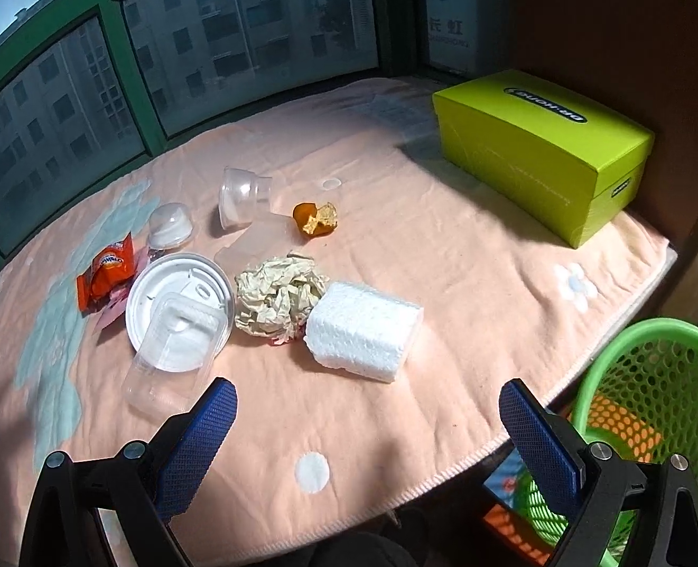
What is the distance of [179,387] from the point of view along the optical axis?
218mm

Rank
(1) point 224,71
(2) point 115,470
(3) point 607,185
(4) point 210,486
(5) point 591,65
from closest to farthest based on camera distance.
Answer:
(2) point 115,470 < (4) point 210,486 < (3) point 607,185 < (5) point 591,65 < (1) point 224,71

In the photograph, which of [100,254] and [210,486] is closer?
[210,486]

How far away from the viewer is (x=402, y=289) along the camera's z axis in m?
0.244

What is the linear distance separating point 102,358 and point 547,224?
44.9cm

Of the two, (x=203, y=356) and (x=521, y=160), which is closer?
(x=203, y=356)

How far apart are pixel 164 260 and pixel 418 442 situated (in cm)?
23.2

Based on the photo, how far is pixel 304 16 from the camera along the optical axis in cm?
55.5

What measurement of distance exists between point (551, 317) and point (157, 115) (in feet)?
2.614

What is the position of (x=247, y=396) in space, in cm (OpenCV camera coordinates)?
(-7.0, 7.6, 20.6)

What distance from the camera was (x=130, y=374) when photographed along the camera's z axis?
23.2 centimetres

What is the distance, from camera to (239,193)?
0.303 m

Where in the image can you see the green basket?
(682, 350)

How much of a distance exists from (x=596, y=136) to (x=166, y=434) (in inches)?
13.16

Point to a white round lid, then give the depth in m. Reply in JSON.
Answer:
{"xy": [163, 284], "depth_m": 0.243}

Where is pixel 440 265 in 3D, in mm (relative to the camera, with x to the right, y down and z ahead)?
(73, -15, 253)

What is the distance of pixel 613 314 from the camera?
19.1 centimetres

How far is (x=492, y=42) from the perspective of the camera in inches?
25.38

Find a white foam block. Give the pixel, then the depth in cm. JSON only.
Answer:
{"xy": [363, 331], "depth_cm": 19.2}

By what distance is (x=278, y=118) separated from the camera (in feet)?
1.882

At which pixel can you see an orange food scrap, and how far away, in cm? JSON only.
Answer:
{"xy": [315, 219], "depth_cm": 28.8}
